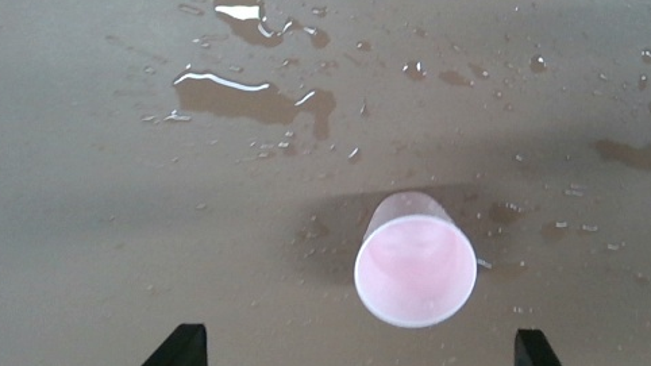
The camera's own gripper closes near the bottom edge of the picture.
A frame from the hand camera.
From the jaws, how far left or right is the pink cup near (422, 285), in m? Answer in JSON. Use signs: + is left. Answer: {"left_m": -0.03}
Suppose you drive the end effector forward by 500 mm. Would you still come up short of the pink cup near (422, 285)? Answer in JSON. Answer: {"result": false}
